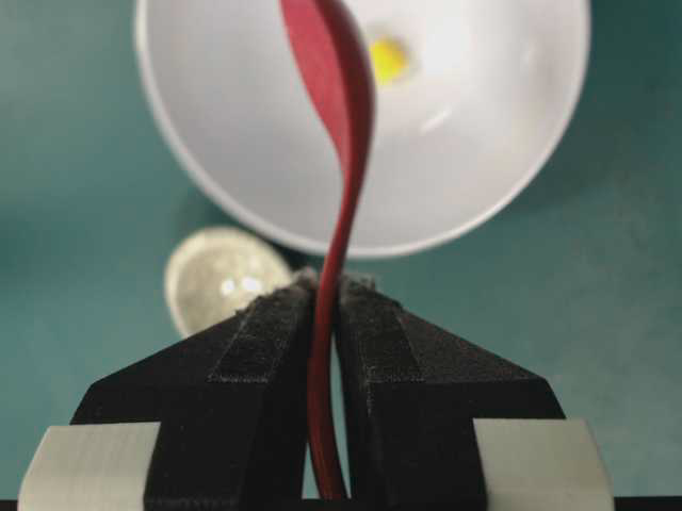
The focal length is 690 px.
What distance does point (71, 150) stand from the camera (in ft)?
1.093

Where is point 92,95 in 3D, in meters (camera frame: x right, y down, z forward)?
(-0.115, -0.080, 0.323)

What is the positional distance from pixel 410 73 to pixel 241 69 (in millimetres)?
73

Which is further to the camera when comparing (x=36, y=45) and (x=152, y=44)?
(x=36, y=45)

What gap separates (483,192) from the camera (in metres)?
0.276

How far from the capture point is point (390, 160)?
1.010 feet

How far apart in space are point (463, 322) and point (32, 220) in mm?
222

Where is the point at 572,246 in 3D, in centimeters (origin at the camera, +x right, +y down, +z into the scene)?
(11.2, -0.9, 32.9)

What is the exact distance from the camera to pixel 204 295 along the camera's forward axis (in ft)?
1.101

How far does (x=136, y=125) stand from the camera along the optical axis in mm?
326

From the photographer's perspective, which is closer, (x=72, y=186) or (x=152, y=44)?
(x=152, y=44)

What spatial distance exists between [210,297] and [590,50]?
207mm

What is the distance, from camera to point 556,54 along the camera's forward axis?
0.803 ft

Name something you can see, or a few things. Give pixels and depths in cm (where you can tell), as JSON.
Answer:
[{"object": "bowl", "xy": [501, 139], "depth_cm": 27.7}, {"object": "spoon", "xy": [336, 95]}]

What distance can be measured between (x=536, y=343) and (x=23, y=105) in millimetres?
274

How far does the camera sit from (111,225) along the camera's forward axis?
345 mm

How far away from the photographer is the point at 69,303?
36.2 cm

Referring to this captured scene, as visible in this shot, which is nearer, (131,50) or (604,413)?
(131,50)
